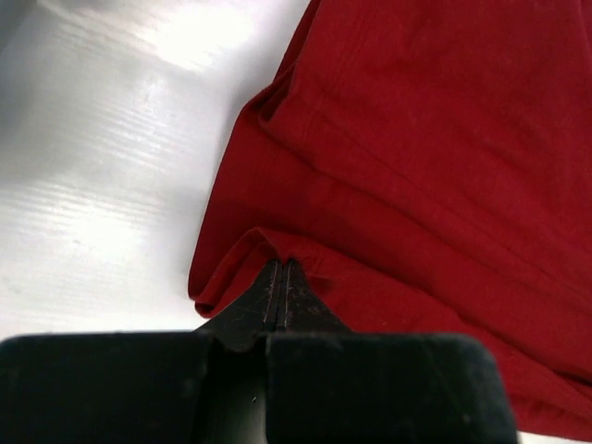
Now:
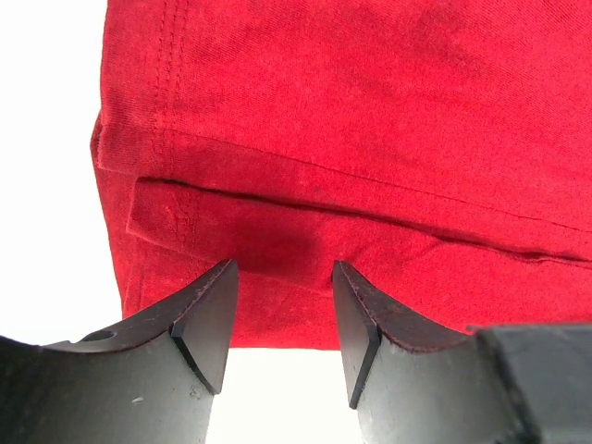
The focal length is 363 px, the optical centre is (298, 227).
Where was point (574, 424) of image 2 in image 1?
on the gripper
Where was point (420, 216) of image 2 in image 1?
[461, 242]
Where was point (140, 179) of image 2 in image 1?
[278, 148]
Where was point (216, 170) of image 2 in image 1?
[336, 159]
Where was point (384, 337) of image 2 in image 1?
on the gripper
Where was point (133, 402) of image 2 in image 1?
on the gripper
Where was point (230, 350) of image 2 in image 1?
hidden
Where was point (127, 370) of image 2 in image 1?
on the gripper
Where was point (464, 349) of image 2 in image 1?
on the gripper
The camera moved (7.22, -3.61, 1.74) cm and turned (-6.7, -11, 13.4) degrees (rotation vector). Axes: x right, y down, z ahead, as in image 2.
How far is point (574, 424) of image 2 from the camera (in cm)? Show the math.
Same point in image 1: it moves with the camera, so can't triangulate
Estimated depth ≈ 2.9 cm
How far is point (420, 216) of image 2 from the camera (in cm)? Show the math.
Same point in image 1: (461, 242)
Lens distortion: small
With the camera's turn undone = (461, 242) rotated by (6.7, 11, -13.4) degrees = (549, 147)
Parallax in x = 549 − 420 = 129 px
Pixels from centre = 549 − 298 = 251 px
Depth = (focal length × move right − pixels from centre × move ahead) / parallax = (363 × 7.22 − 251 × 1.74) / 129 = (2620.86 − 436.74) / 129 = 2184.12 / 129 = 16.9 cm
